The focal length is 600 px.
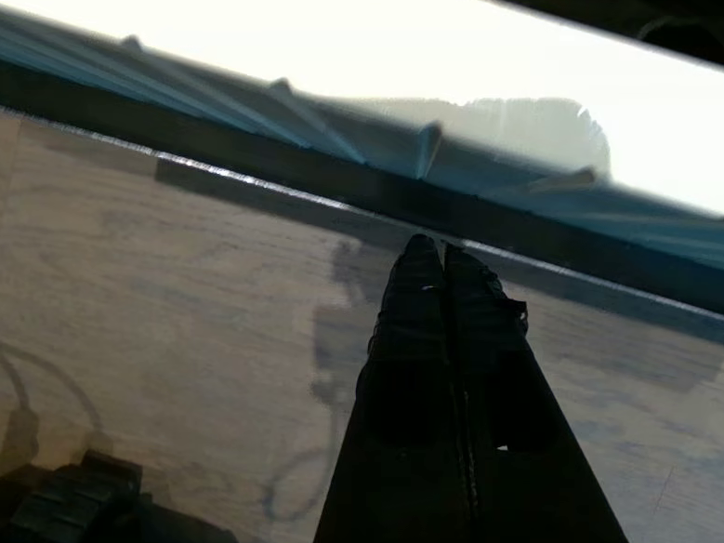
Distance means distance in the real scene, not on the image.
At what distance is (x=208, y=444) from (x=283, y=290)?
0.158 meters

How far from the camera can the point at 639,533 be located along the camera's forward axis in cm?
50.9

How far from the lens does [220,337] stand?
0.524 metres

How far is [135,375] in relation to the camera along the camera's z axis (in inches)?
21.07

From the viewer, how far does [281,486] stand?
53.4 centimetres

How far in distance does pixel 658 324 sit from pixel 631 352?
33 millimetres

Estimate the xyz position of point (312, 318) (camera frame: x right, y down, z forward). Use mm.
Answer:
(-42, 41, 515)

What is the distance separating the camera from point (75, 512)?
0.447 m

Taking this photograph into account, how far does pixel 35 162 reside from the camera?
0.522 m

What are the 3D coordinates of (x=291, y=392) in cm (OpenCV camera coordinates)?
(-6.2, 10.7, 52.4)

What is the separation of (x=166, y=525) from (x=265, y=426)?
13.6 cm

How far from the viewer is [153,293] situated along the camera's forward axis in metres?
0.525

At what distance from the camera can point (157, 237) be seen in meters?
0.520

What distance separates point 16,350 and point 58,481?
0.454 ft
